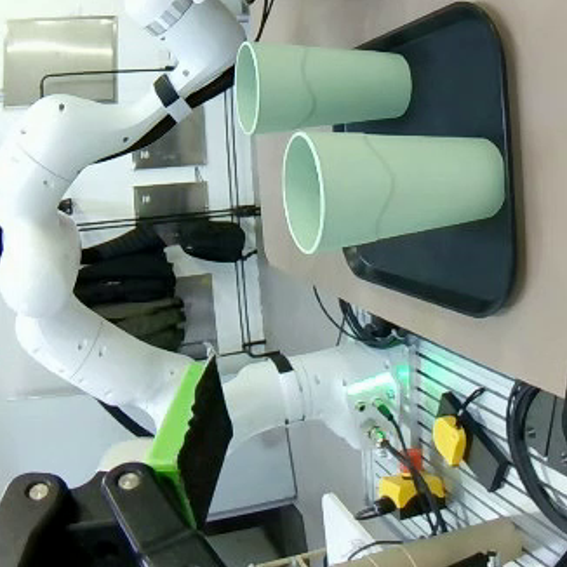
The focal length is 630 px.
Give me the width of the cup at pixel x=353, y=186, please. Answer in inches. Reply in plain English.
roughly 2.8 in
Give the true size of the cup at pixel x=353, y=186 along its longest axis. Answer in inches. Reply in plain English.
6.7 in or so.
Work out how far the cup at pixel x=353, y=186 is from the camera's viewpoint. Answer in inches. Reply in plain English.
About 16.4 in from the camera.
